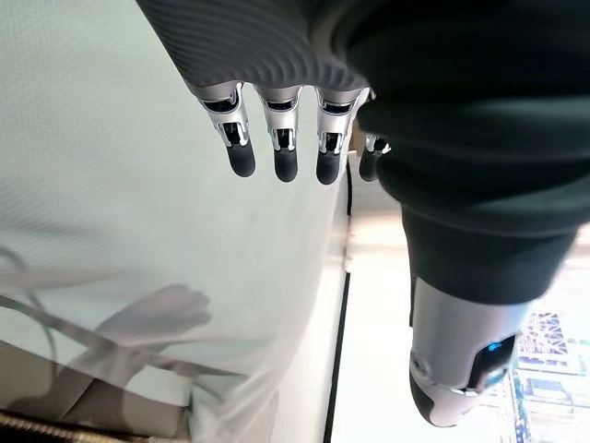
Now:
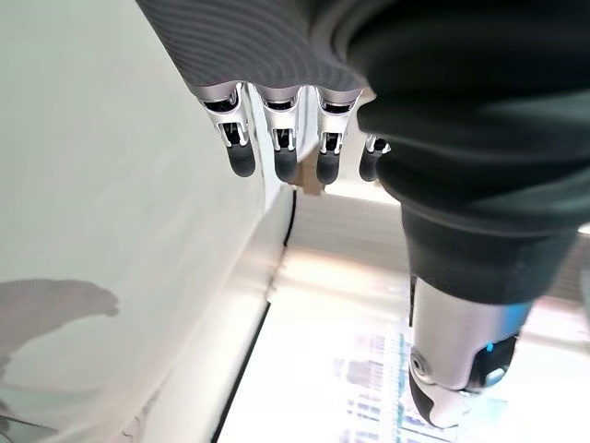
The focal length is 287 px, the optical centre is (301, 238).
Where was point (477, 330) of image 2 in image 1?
on the gripper
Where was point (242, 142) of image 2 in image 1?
on the gripper
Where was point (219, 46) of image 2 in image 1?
on the gripper
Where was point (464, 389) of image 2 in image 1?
on the gripper
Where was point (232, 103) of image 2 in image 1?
on the gripper
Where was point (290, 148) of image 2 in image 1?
on the gripper
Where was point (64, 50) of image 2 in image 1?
hidden
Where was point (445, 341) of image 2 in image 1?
on the gripper
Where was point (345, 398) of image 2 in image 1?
hidden
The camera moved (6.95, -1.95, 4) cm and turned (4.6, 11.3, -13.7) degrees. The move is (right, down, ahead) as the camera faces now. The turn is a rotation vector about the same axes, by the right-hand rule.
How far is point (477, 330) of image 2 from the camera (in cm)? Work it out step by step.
Match in image 1: it moves with the camera, so can't triangulate
Depth ≈ 8.0 cm
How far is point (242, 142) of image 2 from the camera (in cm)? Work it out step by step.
Match in image 1: it moves with the camera, so can't triangulate
Depth ≈ 14.7 cm
